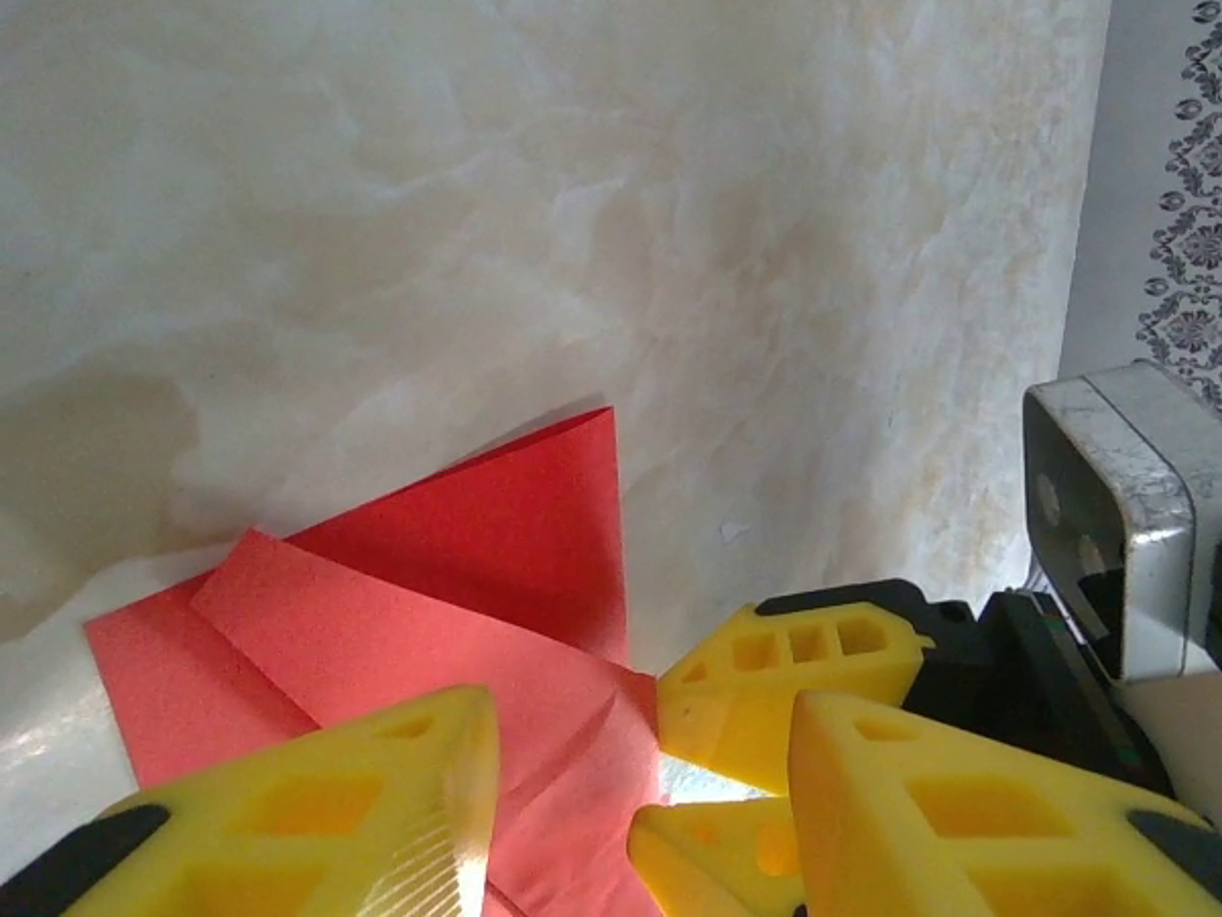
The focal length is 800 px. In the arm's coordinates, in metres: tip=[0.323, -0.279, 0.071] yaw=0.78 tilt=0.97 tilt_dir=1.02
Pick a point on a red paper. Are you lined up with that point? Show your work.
Red paper: pixel (346, 641)
Where the gripper would land if lowered straight down: (373, 609)
Offset right in the image ~ -0.004 m
Offset up in the image ~ -0.004 m
Image right, in the arm's axes = (cos(yaw), sin(yaw)) = (cos(0.78), sin(0.78)) = (0.711, 0.703)
Image up, in the arm's axes = (-sin(yaw), cos(yaw)) = (-0.703, 0.711)
Move = offset right * image right + offset up * image up = -0.004 * (0.711, 0.703) + (-0.004) * (-0.703, 0.711) = (0.000, -0.006) m
New position = tip + move = (0.323, -0.279) + (0.000, -0.006) = (0.323, -0.285) m
Distance to move = sqrt(0.000**2 + (-0.006)**2) = 0.006 m
Lined up (within 0.02 m)? 0.006 < 0.02, so yes
